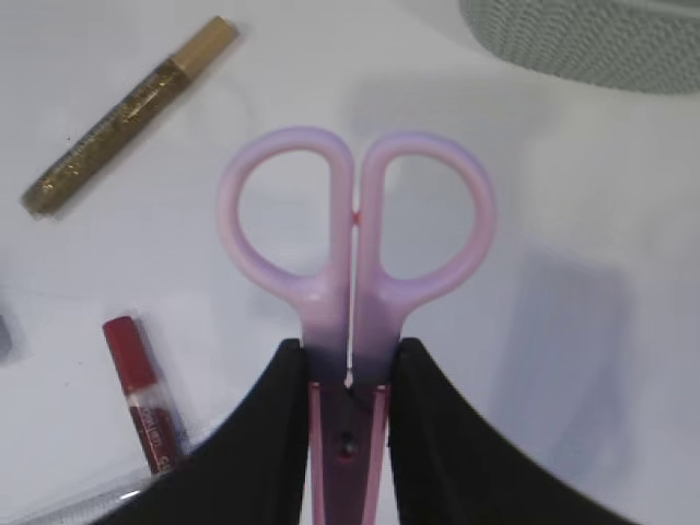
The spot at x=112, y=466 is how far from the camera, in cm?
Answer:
about 23.4 cm
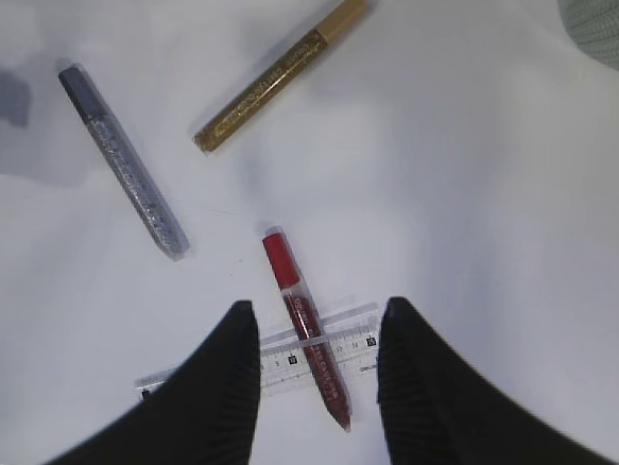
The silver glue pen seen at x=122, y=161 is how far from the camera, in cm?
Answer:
about 31.7 cm
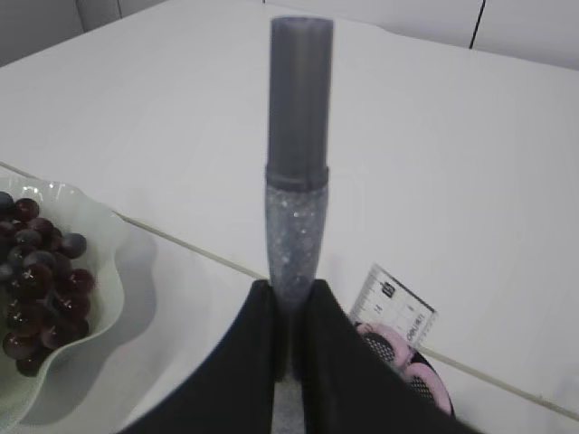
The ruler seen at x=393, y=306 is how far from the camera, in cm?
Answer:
about 17.0 cm
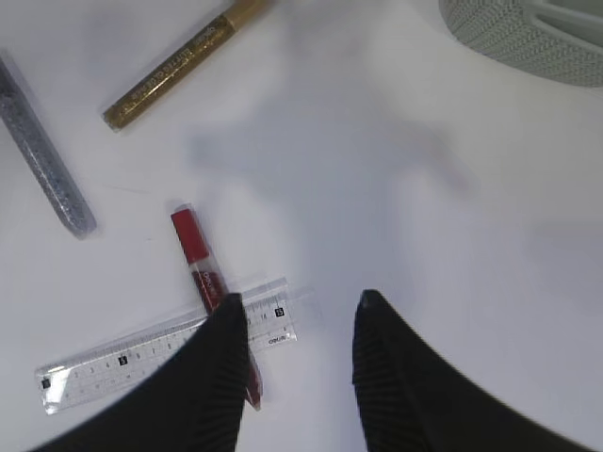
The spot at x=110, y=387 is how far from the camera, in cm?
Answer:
about 28.7 cm
